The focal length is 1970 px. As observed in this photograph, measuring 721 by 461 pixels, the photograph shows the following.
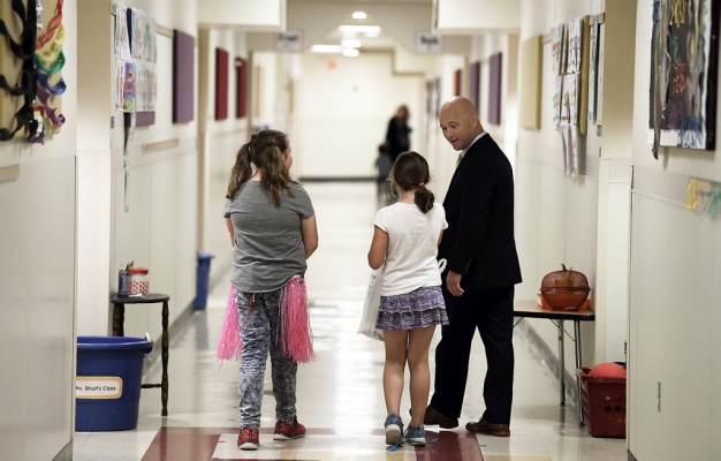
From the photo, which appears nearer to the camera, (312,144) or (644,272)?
(644,272)

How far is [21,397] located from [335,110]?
3718cm

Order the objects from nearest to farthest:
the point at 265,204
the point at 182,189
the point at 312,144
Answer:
the point at 265,204 < the point at 182,189 < the point at 312,144

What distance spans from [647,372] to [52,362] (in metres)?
2.29

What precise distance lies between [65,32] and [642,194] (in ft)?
7.70

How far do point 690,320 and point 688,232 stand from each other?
11.7 inches

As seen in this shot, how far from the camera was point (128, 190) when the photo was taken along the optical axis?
10.6m

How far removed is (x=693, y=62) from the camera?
6.31m

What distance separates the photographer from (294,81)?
40.7m

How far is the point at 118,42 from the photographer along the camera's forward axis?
9.87 meters

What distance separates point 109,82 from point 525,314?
2336mm

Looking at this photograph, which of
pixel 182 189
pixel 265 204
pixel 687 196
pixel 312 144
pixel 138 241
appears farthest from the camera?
pixel 312 144

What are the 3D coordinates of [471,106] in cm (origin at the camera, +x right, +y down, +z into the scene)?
(51, -56, 900)

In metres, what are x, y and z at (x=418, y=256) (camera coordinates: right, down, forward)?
(0.24, 0.11, 8.29)

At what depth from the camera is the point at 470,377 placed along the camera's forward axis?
1167 cm

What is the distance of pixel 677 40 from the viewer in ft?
21.8

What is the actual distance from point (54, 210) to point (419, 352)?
5.86 feet

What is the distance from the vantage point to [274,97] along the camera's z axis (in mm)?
33151

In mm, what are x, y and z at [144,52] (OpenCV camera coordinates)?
(-1224, -1009, 11192)

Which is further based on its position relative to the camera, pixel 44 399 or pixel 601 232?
pixel 601 232

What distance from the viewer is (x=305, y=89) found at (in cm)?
4368

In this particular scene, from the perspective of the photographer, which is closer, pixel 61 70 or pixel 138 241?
pixel 61 70

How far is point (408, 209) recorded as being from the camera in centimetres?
831
